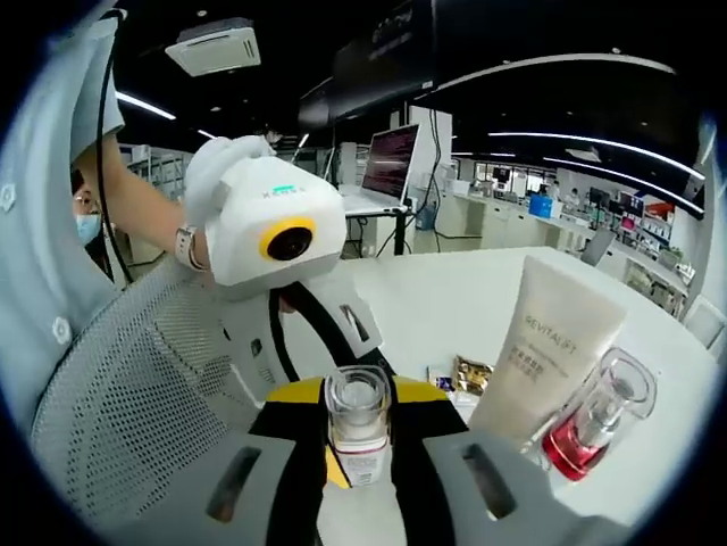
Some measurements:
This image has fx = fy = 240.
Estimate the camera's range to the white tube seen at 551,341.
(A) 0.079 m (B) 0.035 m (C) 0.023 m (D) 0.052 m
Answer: A
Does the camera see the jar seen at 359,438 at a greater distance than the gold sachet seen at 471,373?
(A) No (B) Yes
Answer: A
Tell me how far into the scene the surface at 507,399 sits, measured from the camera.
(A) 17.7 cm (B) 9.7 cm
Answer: B
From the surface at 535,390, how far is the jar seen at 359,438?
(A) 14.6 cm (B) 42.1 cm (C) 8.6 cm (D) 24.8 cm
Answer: C
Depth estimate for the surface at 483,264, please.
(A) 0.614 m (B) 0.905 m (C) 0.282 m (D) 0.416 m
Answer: A
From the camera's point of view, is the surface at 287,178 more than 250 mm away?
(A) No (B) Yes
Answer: A
